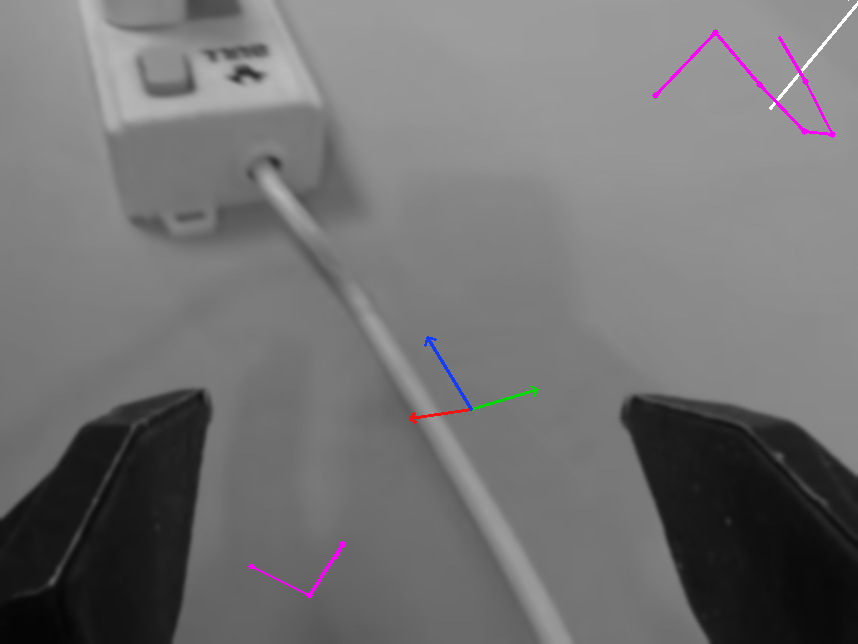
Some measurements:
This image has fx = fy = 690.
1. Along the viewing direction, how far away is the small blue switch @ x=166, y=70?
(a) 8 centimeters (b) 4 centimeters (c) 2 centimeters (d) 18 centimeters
d
